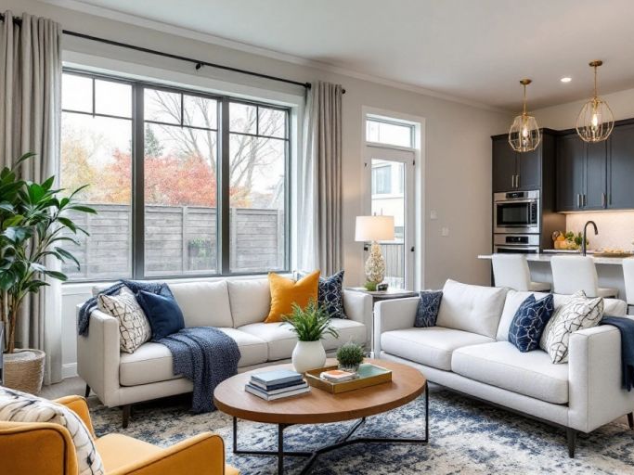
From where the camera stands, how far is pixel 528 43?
4.88 meters

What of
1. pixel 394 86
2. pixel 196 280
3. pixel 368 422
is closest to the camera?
pixel 368 422

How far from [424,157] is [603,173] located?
2.32m

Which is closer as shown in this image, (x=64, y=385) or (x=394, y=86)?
(x=64, y=385)

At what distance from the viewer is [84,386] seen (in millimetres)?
3929

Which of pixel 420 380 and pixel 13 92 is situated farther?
pixel 13 92

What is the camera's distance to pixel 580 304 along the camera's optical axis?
2942 mm

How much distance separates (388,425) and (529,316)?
109 centimetres

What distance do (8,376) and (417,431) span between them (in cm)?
253

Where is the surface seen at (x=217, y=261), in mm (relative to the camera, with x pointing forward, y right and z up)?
(5004, -953, -228)

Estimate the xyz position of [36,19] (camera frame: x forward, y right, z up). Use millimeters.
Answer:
(3861, -2066, 1606)

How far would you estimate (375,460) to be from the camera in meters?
2.61

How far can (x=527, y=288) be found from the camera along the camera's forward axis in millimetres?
4911

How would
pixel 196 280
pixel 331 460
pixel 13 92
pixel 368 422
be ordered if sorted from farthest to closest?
pixel 196 280, pixel 13 92, pixel 368 422, pixel 331 460

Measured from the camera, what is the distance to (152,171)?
465 centimetres

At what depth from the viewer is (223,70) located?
4.88 m

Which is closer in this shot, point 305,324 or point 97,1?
point 305,324

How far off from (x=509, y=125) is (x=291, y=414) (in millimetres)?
6664

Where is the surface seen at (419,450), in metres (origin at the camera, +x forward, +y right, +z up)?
(2.73, 0.54, -1.13)

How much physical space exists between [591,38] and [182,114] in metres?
3.87

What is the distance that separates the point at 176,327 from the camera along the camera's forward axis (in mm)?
3678

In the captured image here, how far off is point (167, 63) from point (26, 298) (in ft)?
7.41

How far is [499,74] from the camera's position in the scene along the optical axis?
5.91 meters
